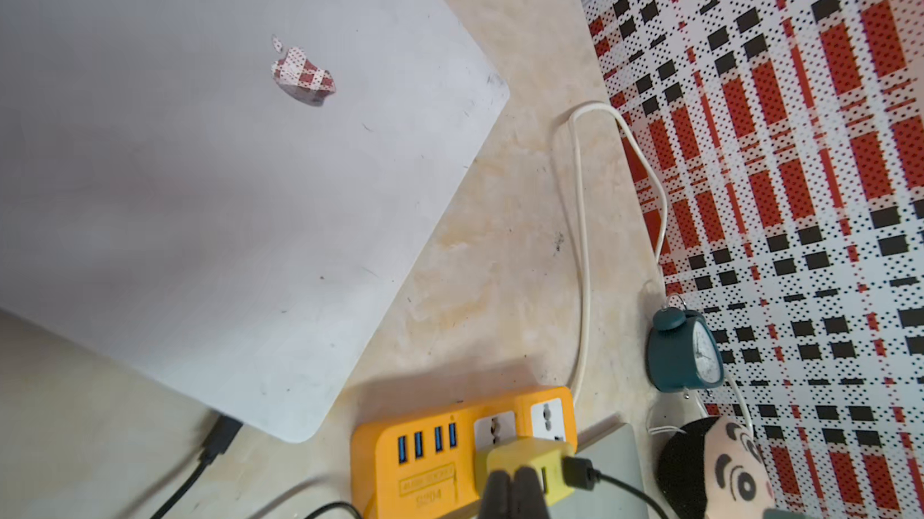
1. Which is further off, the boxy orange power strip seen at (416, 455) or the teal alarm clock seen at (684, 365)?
the teal alarm clock
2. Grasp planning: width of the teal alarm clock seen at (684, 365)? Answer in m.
approx. 0.083 metres
